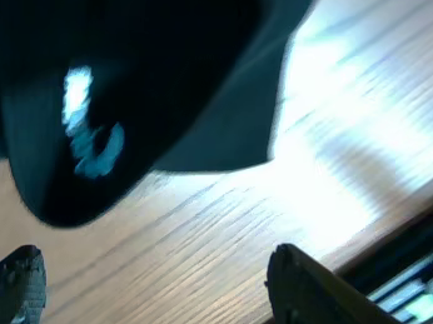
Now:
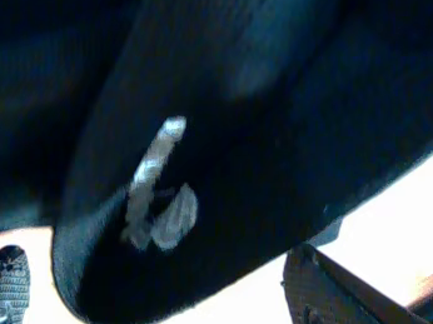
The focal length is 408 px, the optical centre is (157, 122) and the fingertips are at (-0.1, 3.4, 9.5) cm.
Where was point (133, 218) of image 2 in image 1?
[78, 154]
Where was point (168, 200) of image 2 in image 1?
[105, 137]
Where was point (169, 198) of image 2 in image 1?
[105, 134]
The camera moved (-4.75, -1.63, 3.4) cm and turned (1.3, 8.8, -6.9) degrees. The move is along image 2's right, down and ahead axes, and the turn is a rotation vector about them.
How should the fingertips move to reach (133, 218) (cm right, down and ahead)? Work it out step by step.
Same point in image 1: (78, 154)
Lens distortion: small
Without the rotation = (78, 154) rotated by (-1.3, -8.8, 6.9) degrees = (6, 151)
Parallax in x = 6 - 133 = -127 px
Pixels from centre = 6 - 157 = -151 px
Depth = (focal length × move right - pixels from centre × move ahead) / parallax = (408 × (-4.75) - (-151) × 3.4) / (-127) = (-1938 - (-513.4)) / (-127) = -1424.6 / (-127) = 11.2 cm
Right of the camera = (x - centre x) × depth / focal length = (133 - 157) × 11.2 / 408 = -0.7 cm
Down from the camera = (y - centre y) × depth / focal length = (218 - 122) × 11.2 / 408 = 2.6 cm
Offset = (right, down, depth) - fingertips = (-0.7, 2.6, 11.2) - (-0.1, 3.4, 9.5) = (-0.6, -0.8, 1.7) cm
Between the fingers? no
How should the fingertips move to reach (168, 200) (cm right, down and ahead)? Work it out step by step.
Same point in image 1: (105, 137)
Lens distortion: small
Without the rotation = (105, 137) rotated by (-1.3, -8.8, 6.9) degrees = (38, 136)
Parallax in x = 38 - 168 = -130 px
Pixels from centre = 38 - 157 = -119 px
Depth = (focal length × move right - pixels from centre × move ahead) / parallax = (408 × (-4.75) - (-119) × 3.4) / (-130) = (-1938 - (-404.6)) / (-130) = -1533.4 / (-130) = 11.8 cm
Right of the camera = (x - centre x) × depth / focal length = (168 - 157) × 11.8 / 408 = 0.3 cm
Down from the camera = (y - centre y) × depth / focal length = (200 - 122) × 11.8 / 408 = 2.3 cm
Offset = (right, down, depth) - fingertips = (0.3, 2.3, 11.8) - (-0.1, 3.4, 9.5) = (0.4, -1.1, 2.3) cm
Between the fingers? no
